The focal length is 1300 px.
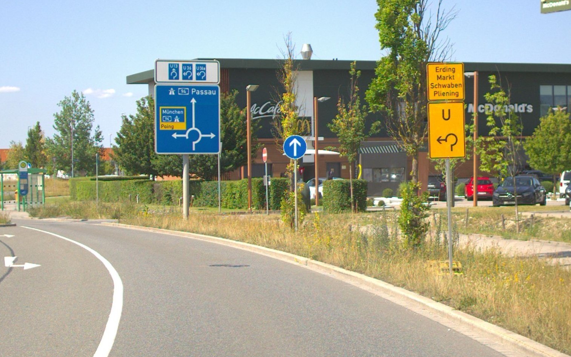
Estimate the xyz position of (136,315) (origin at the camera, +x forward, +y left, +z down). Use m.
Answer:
(14.97, 1.73, 1.58)

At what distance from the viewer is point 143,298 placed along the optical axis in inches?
680

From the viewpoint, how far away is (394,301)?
17099mm

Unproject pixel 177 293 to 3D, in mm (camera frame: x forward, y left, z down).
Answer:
(18020, 1502, 1594)

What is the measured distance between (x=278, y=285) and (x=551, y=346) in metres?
8.56

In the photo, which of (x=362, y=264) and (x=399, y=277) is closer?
(x=399, y=277)

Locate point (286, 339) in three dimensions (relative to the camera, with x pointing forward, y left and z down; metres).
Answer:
(12.73, -0.01, 1.57)

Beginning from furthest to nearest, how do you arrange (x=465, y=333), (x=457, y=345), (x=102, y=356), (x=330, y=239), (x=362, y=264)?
(x=330, y=239), (x=362, y=264), (x=465, y=333), (x=457, y=345), (x=102, y=356)

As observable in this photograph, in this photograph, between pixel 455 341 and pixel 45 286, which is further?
pixel 45 286

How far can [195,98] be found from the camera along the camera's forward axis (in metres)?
48.8

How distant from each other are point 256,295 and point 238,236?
17338 mm

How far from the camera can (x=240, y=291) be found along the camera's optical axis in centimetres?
1858

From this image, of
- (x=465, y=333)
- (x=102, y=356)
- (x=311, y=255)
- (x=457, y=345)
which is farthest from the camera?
(x=311, y=255)

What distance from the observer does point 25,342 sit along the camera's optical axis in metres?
12.4

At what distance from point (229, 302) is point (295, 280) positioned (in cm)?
381

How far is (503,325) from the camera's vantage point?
13338 millimetres

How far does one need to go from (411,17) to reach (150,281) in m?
6.51

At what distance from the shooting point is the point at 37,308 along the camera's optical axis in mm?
15817

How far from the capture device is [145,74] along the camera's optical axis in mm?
48258

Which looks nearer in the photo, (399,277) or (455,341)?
(455,341)

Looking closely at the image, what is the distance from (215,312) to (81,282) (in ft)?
16.9

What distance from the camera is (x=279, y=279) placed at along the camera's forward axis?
21.0 m

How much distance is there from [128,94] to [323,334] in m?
35.9
